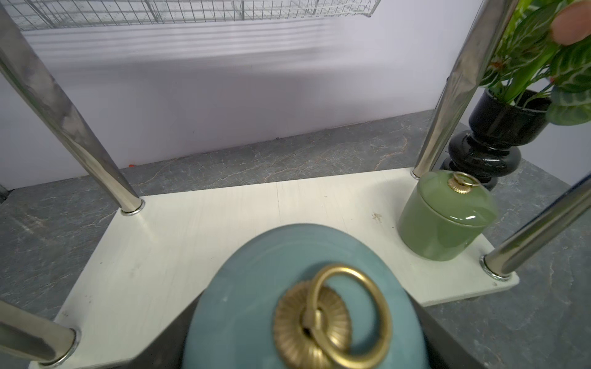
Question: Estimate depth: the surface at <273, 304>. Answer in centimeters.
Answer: 6.2 centimeters.

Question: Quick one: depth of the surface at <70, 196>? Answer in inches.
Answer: The surface at <70, 196> sits about 16.0 inches away.

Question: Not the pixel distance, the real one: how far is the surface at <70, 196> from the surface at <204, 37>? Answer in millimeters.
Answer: It's about 394 millimeters.

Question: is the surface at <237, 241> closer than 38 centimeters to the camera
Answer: Yes

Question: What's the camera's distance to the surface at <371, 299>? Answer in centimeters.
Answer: 6.3 centimeters from the camera.

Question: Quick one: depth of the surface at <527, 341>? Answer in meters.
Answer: Depth: 0.250 meters.

